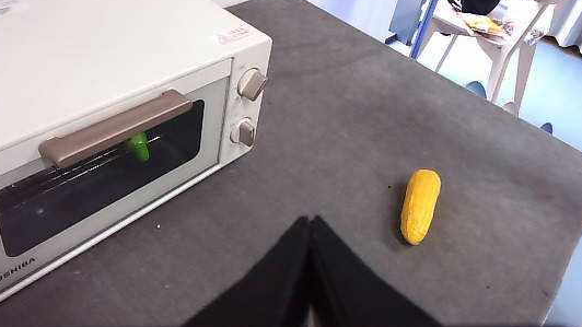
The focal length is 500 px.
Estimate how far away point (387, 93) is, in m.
0.938
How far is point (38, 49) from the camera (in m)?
0.465
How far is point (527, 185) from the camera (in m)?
0.804
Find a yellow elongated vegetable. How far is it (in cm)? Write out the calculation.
Location: (421, 206)
Edge pixels: (402, 202), (436, 211)
Size in pixels = √((436 - 402)² + (211 - 202)²) = 35 px
Physical size ≈ 4.6 cm
Distance = focal length × physical size / size in pixels = 500 × 4.6 / 35 = 65.7 cm
